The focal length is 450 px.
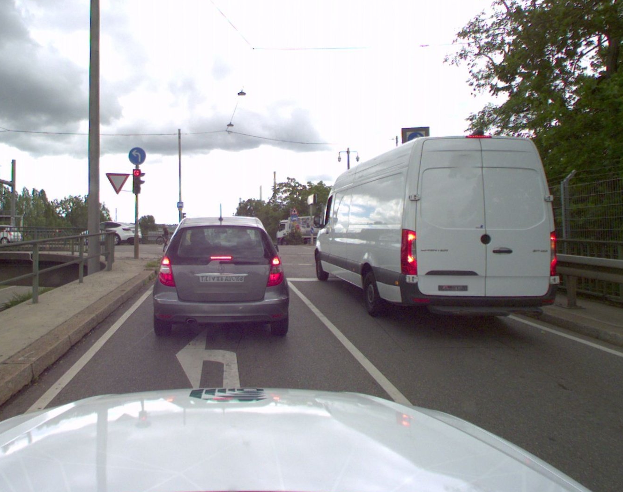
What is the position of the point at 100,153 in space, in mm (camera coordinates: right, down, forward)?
(-5731, -2459, 11364)

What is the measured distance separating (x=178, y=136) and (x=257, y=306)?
42964 mm

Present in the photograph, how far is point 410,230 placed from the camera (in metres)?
6.04

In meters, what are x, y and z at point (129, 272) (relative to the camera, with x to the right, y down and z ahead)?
(-4.67, 0.69, 11.01)

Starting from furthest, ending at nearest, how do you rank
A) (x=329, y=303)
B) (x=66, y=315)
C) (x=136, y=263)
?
(x=136, y=263) > (x=329, y=303) > (x=66, y=315)

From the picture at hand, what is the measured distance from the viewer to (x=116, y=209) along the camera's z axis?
3878 cm

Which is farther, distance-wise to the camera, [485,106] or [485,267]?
[485,106]

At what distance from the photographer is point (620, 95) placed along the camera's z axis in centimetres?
1128

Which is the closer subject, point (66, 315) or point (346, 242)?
point (66, 315)

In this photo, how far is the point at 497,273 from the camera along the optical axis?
236 inches

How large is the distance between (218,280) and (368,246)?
286 cm

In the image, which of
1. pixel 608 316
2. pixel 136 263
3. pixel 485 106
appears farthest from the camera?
pixel 485 106

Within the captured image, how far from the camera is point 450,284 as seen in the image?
5.98 meters

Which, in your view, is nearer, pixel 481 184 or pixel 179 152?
pixel 481 184

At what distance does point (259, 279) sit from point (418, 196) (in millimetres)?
2182

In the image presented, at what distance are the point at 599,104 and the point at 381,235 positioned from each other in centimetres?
765

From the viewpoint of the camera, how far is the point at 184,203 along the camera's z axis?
4217 cm

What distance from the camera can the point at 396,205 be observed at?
653cm

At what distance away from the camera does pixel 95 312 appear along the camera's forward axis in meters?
6.07

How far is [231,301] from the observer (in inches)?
217

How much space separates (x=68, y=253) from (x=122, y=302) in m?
11.2

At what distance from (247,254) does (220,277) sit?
0.66 m

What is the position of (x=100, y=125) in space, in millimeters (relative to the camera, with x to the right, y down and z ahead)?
(-5650, -3171, 11149)
